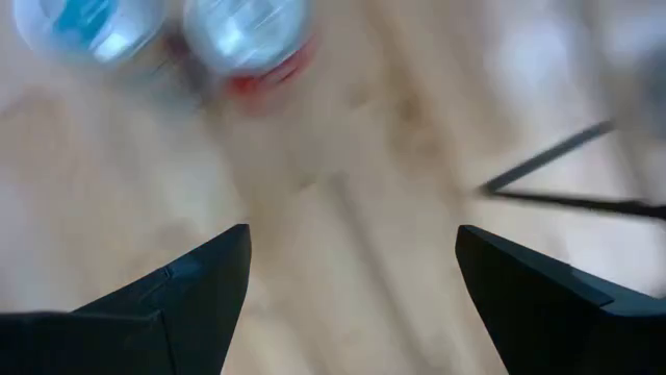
Measured at the fingertips, my distance to the can tops located at [251, 32] is 0.111 meters.
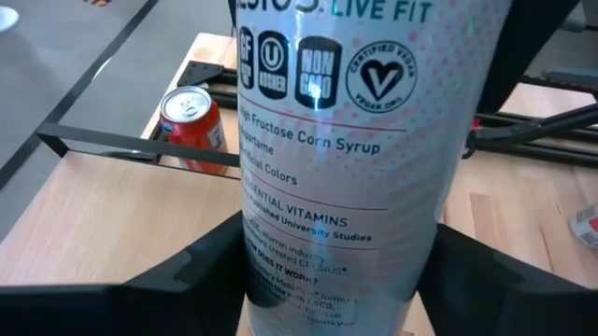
Measured at the fingertips, my distance to the red can located at [192, 126] is 0.255 meters.
